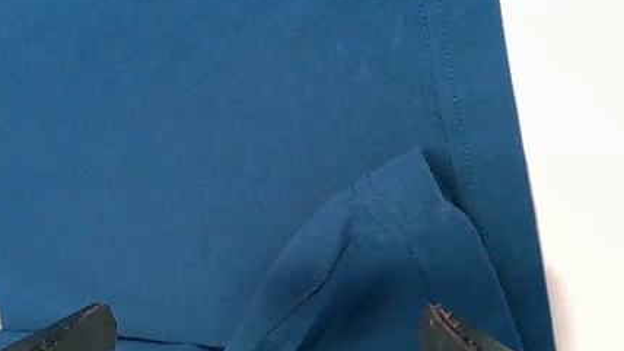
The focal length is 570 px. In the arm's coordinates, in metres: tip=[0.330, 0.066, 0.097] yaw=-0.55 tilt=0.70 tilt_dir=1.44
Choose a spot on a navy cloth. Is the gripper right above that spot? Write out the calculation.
Navy cloth: pixel (220, 120)
Spot straight below the gripper: (336, 254)
Offset right in the image ≈ -0.052 m
Offset up in the image ≈ 0.048 m
Image right, in the arm's axes = (cos(yaw), sin(yaw)) = (cos(-0.55), sin(-0.55)) = (0.853, -0.523)
Image up, in the arm's axes = (-sin(yaw), cos(yaw)) = (0.523, 0.853)
Move = offset right × image right + offset up × image up = -0.052 × (0.853, -0.523) + 0.048 × (0.523, 0.853) = (-0.019, 0.068) m
New position = tip + move = (0.330, 0.066) + (-0.019, 0.068) = (0.311, 0.134) m
Length of the move = √((-0.019)² + 0.068²) = 0.071 m
Lined up (within 0.02 m)? 0.071 ≥ 0.02, so no
